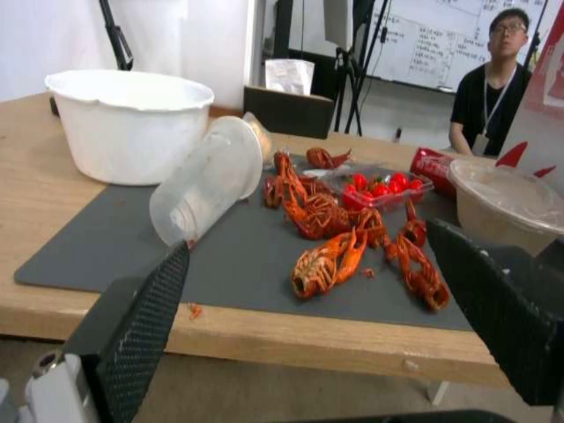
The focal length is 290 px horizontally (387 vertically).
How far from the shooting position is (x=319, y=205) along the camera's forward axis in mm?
386

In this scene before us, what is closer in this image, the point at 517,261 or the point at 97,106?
the point at 517,261

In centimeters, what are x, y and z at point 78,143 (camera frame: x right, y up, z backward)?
(-27.4, 7.2, -37.8)

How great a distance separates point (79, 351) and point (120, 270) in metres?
0.234

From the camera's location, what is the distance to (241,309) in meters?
0.255

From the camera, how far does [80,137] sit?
0.373 meters

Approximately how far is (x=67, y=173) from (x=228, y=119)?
24.4 centimetres

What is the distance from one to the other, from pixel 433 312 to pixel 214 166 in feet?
0.855

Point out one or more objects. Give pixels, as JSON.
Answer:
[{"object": "toppled clear plastic cup", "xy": [202, 182]}]

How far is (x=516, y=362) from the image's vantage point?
7.7cm

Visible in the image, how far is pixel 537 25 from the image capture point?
2447mm

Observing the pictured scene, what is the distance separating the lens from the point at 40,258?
0.880ft

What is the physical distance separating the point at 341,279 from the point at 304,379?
96.6 cm

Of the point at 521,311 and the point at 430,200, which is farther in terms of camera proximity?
the point at 430,200

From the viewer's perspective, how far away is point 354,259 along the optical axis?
0.314 meters

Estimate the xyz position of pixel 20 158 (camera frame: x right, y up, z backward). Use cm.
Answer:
(-38.8, 6.2, -41.7)

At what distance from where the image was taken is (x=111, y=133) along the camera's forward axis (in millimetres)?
360

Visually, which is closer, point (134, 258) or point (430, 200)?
point (134, 258)
